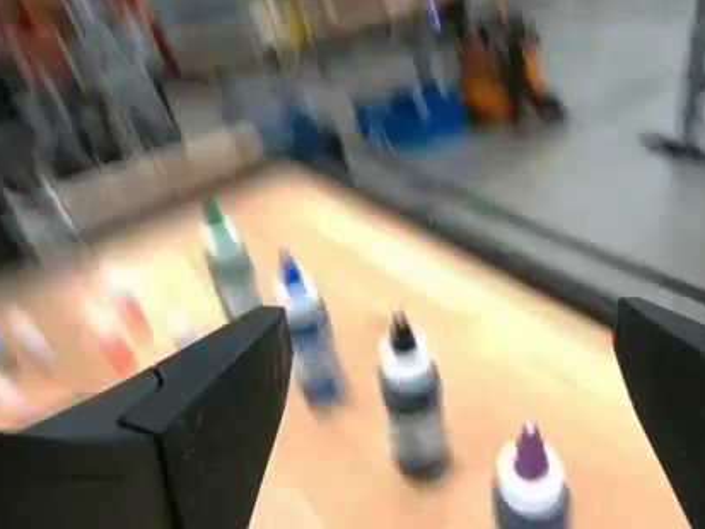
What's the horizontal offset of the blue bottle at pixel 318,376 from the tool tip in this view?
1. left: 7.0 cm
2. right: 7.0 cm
1
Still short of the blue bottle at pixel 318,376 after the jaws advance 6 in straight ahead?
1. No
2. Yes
2
